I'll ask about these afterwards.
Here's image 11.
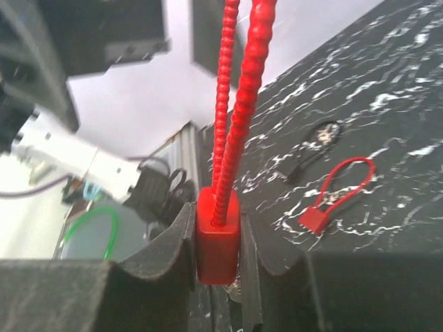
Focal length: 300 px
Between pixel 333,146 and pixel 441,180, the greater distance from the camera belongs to pixel 333,146.
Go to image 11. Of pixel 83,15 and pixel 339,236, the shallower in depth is pixel 83,15.
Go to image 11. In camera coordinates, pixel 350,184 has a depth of 0.438 m.
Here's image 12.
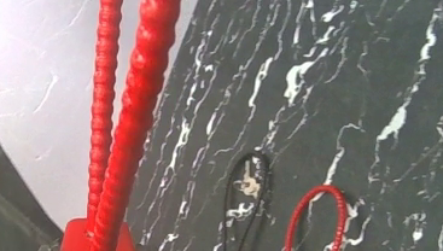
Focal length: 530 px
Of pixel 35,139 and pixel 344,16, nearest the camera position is pixel 344,16.
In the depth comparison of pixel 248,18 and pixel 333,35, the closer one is pixel 333,35.
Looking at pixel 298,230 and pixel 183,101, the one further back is pixel 183,101.
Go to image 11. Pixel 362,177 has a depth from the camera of 0.431 m.
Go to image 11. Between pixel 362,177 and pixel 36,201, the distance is 2.260 m.
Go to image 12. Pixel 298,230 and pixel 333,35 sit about 0.171 m from each other.
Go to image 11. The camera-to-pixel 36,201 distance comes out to 2.102 m.
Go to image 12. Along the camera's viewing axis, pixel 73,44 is 0.718 m out.
